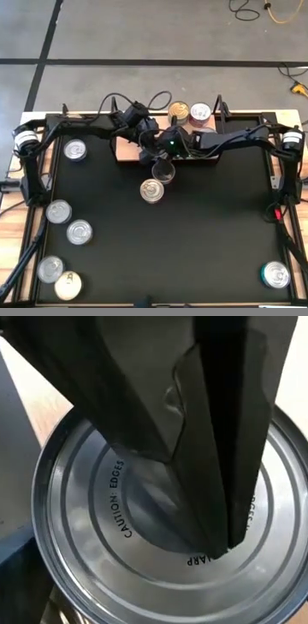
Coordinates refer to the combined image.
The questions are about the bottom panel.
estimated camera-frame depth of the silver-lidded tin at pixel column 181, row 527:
7.4 cm
